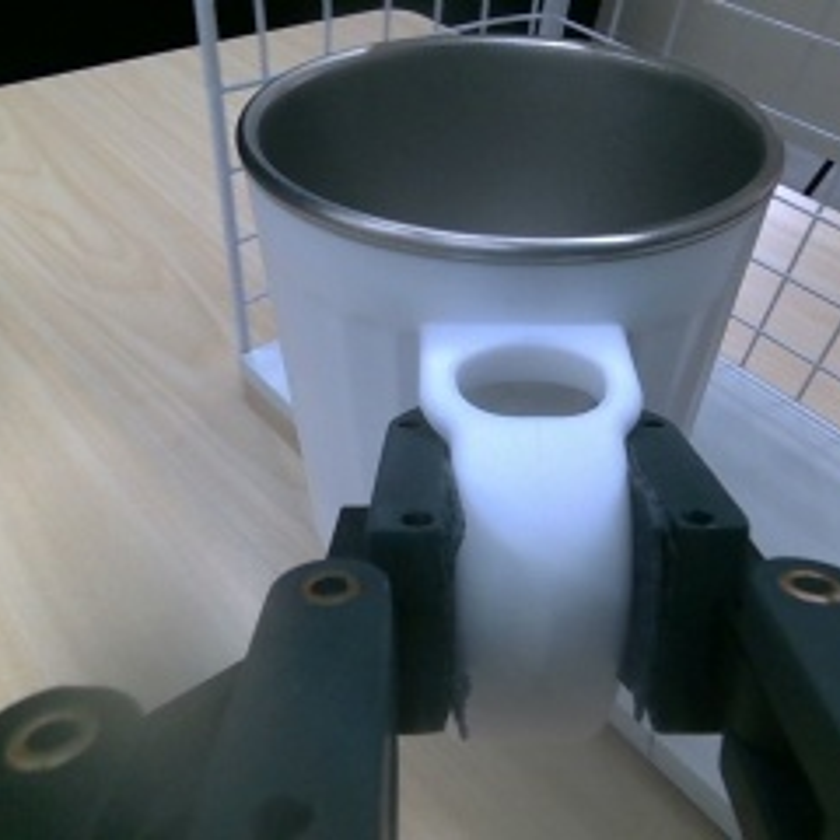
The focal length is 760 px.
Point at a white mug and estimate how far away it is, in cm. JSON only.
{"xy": [512, 183], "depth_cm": 18.8}
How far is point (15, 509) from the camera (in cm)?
25.1
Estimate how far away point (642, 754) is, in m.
0.21
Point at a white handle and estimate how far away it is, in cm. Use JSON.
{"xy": [533, 631], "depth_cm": 7.9}
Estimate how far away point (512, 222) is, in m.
0.19
